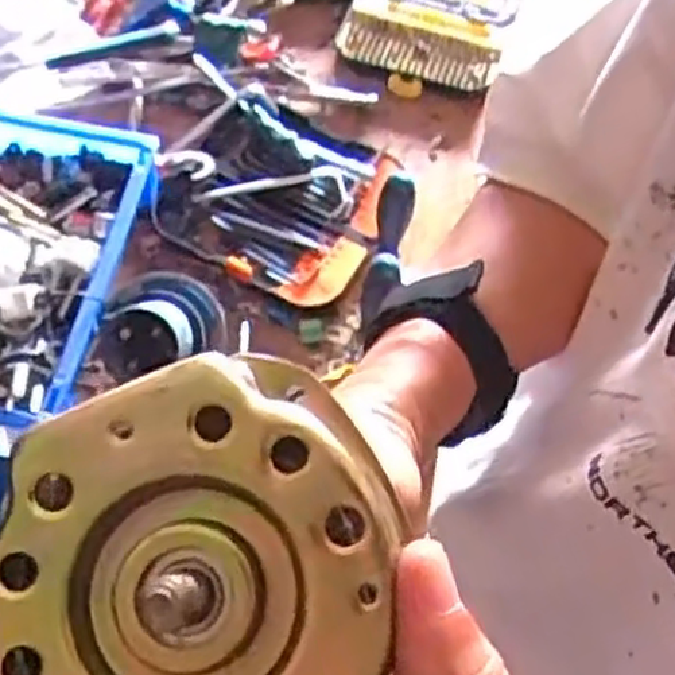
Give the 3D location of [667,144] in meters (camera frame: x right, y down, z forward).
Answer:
(0.126, -0.074, 0.376)

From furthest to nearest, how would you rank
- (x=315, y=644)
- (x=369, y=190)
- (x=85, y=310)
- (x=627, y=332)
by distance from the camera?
(x=369, y=190), (x=85, y=310), (x=627, y=332), (x=315, y=644)

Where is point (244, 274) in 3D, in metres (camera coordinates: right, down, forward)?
(-0.094, -0.064, 0.999)

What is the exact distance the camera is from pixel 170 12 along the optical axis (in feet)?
3.839

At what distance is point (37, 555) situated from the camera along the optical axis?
190mm

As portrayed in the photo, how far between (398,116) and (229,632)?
1015 millimetres

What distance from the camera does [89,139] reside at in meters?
0.996

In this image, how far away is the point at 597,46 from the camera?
1.427 ft

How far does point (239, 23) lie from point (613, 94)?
34.12 inches

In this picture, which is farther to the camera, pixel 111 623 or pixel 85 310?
pixel 85 310

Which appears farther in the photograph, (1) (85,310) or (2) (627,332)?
(1) (85,310)

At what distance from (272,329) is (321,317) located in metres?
0.050

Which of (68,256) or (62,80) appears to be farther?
(62,80)

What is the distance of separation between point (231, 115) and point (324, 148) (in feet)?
0.417

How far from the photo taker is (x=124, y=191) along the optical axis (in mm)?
967

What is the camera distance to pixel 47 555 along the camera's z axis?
0.625 feet

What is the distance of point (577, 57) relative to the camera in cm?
44.2

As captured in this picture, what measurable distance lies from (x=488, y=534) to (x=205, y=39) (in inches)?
34.27

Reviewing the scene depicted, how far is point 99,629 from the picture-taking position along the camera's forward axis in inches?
7.44

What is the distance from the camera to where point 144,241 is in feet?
3.391

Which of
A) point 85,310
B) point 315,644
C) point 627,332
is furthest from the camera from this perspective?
point 85,310

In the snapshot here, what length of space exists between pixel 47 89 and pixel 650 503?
36.34 inches

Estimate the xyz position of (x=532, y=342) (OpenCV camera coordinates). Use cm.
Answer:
(8.9, 0.2, 45.3)
